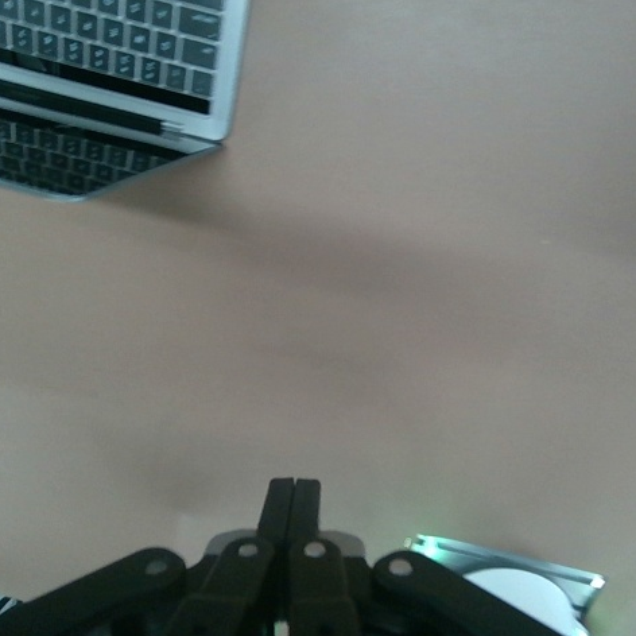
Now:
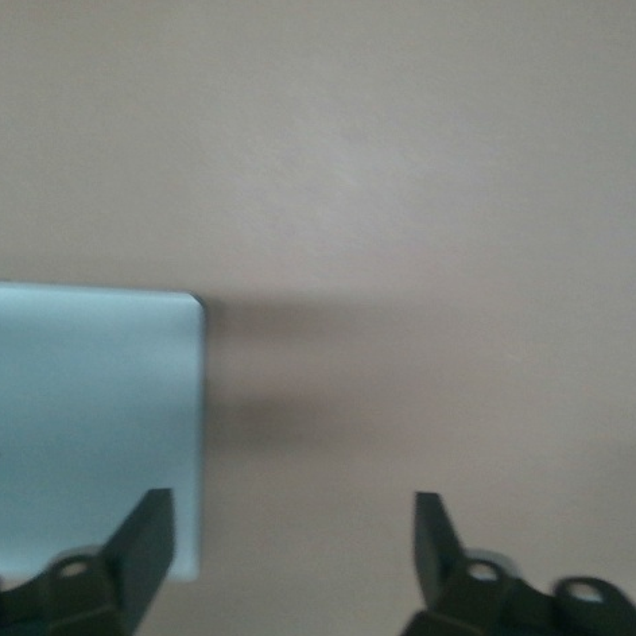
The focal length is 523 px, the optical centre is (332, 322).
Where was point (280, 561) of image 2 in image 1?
[312, 155]
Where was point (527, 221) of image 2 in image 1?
out of view
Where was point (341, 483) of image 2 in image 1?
[390, 75]
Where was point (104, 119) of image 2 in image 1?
out of view
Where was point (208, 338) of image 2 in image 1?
out of view
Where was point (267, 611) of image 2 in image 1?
[290, 208]
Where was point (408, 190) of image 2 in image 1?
out of view
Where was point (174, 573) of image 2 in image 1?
[206, 138]
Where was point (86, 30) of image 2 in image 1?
out of view
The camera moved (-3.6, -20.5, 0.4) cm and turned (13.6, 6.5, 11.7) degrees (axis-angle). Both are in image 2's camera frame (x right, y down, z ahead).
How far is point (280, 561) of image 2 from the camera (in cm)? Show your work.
Same point in image 1: (312, 155)
Lens distortion: small
Corrected for the turn = (312, 155) rotated by (-13.6, -6.5, -11.7) degrees = (234, 296)
Shift in y = 296 - 561 = -265 px
Pixels from centre = 296 - 322 = -26 px
Depth = (focal length * move down - pixels from centre * move ahead) / shift = (523 * (-20.5) - (-26) * 0.4) / (-265) = (-10721.5 - (-10.4)) / (-265) = -10711.1 / (-265) = 40.4 cm
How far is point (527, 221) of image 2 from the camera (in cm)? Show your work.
Same point in image 1: out of view, so can't triangulate
Estimated depth ≈ 37.3 cm
